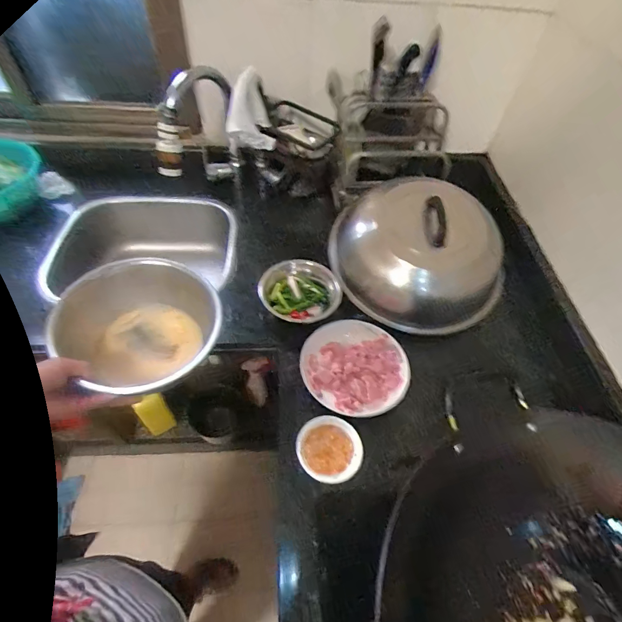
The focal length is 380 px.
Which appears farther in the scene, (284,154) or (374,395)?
(284,154)

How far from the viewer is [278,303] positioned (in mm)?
757

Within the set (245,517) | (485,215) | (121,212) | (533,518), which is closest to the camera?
(533,518)

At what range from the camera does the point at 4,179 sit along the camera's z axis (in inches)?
32.04

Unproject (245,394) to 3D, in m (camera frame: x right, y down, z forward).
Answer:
(-0.232, 0.298, 1.350)

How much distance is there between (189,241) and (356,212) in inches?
19.66

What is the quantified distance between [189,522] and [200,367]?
519 millimetres

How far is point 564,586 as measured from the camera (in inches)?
17.69

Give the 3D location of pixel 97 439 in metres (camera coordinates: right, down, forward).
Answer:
(-0.715, 0.431, 1.265)

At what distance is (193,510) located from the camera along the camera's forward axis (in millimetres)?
1287

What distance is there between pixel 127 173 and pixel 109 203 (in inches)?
4.47

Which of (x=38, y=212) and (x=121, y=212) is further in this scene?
(x=121, y=212)

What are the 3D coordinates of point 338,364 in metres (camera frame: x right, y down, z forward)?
(0.050, 0.096, 0.679)

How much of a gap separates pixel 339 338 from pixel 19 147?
2.900 feet

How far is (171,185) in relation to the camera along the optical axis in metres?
1.069

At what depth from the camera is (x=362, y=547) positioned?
526mm

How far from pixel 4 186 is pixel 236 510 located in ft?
3.722

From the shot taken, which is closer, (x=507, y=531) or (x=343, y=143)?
(x=507, y=531)

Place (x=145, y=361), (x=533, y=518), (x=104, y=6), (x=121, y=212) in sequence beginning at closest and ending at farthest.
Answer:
(x=533, y=518), (x=145, y=361), (x=104, y=6), (x=121, y=212)

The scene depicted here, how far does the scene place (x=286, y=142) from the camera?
2.712 ft

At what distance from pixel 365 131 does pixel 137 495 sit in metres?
1.339

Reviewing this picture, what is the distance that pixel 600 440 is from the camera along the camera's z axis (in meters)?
0.461

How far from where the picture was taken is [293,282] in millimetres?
776
